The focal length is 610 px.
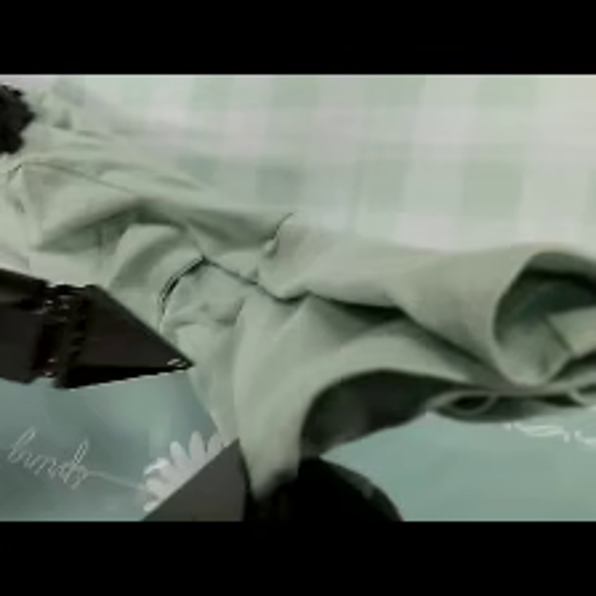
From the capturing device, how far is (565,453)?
0.38 meters

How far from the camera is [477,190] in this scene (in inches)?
16.45

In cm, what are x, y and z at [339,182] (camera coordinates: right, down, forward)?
(6.1, -11.3, 46.1)

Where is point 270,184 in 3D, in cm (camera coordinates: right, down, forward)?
(0.9, -11.6, 48.4)

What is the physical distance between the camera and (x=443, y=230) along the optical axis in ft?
1.40

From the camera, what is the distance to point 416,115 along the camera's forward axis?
440mm

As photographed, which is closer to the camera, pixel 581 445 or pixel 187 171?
pixel 581 445

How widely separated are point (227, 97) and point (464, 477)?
34.8 centimetres

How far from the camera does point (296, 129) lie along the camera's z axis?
47.8cm

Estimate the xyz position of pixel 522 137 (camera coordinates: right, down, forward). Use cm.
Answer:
(17.6, -13.0, 40.8)

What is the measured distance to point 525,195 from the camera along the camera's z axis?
40.5cm

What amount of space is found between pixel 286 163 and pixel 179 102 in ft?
0.39

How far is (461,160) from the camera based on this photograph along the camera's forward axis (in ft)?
1.39

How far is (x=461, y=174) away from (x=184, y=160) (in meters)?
0.23

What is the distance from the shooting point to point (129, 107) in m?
0.55

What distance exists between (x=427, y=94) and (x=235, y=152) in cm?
15.4

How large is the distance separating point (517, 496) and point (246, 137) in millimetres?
333

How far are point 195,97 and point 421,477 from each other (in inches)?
14.00

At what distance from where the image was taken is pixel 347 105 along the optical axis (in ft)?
1.52
